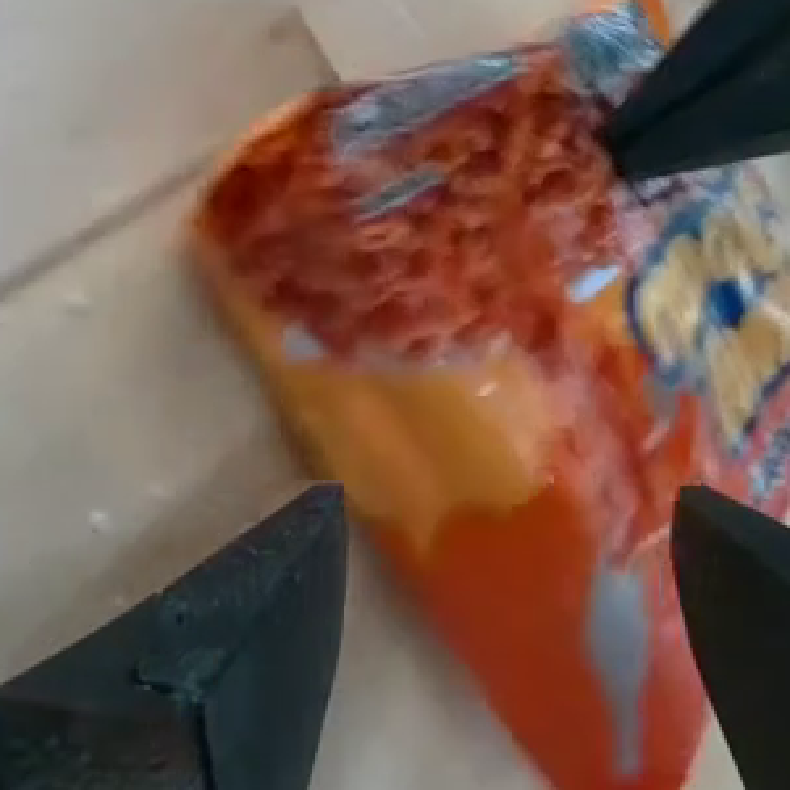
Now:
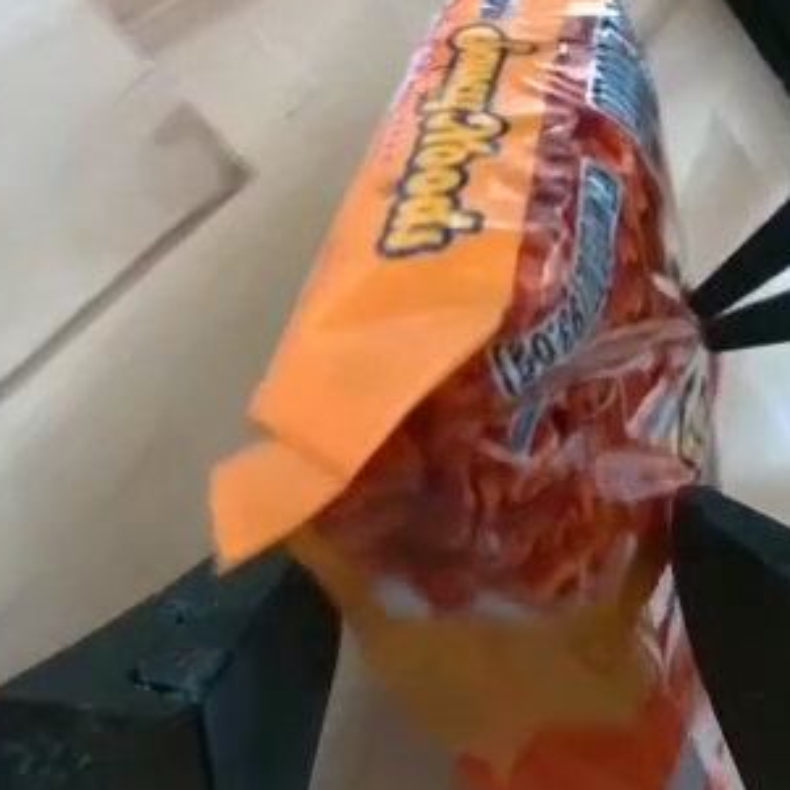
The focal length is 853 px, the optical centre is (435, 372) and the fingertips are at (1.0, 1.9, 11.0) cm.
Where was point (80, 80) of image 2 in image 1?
out of view
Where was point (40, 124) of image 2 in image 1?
out of view
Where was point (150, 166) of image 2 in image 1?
[261, 59]
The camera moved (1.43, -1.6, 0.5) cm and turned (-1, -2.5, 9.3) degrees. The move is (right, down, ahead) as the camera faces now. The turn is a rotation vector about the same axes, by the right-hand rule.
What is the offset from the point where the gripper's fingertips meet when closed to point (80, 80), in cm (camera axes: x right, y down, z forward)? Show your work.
Same point in image 1: out of view, so can't triangulate
Estimated depth ≈ 12.9 cm
Right of the camera = (x - centre x) · depth / focal length = (80 - 435) · 12.9 / 853 = -5.4 cm
Down from the camera = (y - centre y) · depth / focal length = (80 - 372) · 12.9 / 853 = -4.4 cm
Offset = (right, down, depth) - fingertips = (-5.4, -4.4, 12.9) - (1.0, 1.9, 11.0) = (-6.4, -6.3, 1.9) cm
If I closed now, would that point be between the fingertips? no
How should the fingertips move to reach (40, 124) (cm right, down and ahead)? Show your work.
Same point in image 1: out of view, so can't triangulate
Estimated depth ≈ 12.2 cm
Right of the camera = (x - centre x) · depth / focal length = (40 - 435) · 12.2 / 853 = -5.6 cm
Down from the camera = (y - centre y) · depth / focal length = (124 - 372) · 12.2 / 853 = -3.5 cm
Offset = (right, down, depth) - fingertips = (-5.6, -3.5, 12.2) - (1.0, 1.9, 11.0) = (-6.6, -5.4, 1.2) cm
If I closed now, would that point be between the fingertips? no
